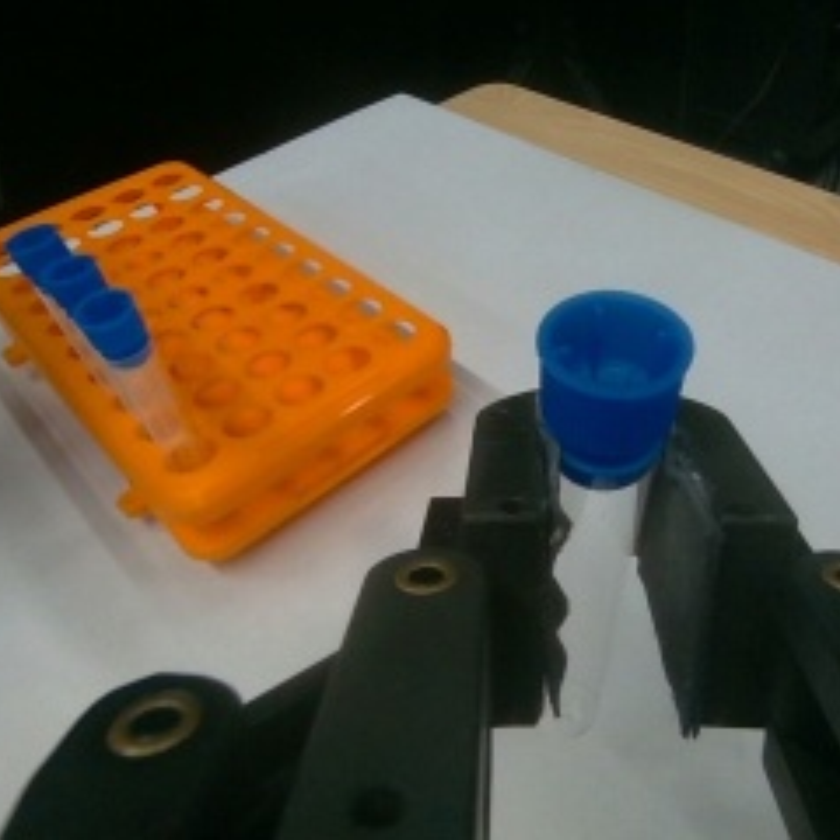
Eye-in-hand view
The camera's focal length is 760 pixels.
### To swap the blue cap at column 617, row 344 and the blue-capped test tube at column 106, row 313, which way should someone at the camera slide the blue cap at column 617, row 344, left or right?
Left.

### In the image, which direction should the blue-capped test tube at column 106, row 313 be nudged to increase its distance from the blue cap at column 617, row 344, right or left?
Left.

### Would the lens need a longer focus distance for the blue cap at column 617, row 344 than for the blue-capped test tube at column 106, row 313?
No.

